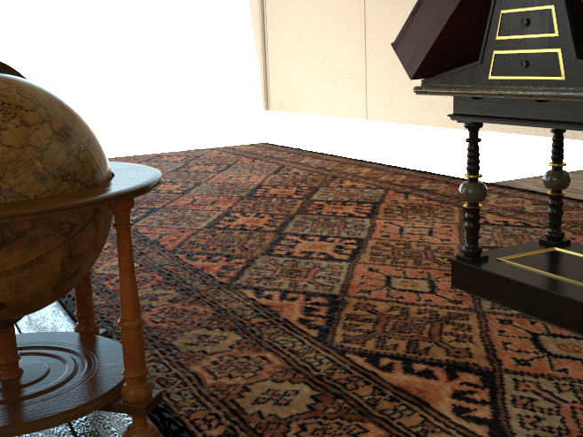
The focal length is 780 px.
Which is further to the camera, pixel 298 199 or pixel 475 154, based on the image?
pixel 298 199

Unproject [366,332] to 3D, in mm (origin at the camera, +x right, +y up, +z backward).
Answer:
(371, -568, -3917)

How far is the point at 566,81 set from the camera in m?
3.50

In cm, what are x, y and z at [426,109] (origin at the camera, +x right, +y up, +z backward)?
(242, 197, -1422)

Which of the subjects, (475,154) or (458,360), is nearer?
(458,360)

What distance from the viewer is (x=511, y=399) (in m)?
3.12

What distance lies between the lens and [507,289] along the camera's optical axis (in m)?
4.18

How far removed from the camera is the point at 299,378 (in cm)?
338

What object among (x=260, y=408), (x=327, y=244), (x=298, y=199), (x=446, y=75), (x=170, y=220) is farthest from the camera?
(x=298, y=199)

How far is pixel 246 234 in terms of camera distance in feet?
20.2

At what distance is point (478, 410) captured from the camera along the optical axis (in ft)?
9.94

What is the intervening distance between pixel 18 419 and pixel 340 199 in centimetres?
512

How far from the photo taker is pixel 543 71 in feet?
11.8

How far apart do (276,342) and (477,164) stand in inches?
60.4

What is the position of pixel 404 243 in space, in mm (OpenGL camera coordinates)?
(810, -178, -5674)

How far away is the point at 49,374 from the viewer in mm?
2983

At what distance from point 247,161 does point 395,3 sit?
586cm

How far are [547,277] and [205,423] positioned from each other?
2.05m

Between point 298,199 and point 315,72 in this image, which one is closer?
point 298,199

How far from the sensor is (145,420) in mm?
2836

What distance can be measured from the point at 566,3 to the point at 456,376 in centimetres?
168

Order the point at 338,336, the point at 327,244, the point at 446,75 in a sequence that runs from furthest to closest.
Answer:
the point at 327,244, the point at 446,75, the point at 338,336

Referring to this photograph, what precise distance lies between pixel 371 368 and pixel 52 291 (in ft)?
4.80
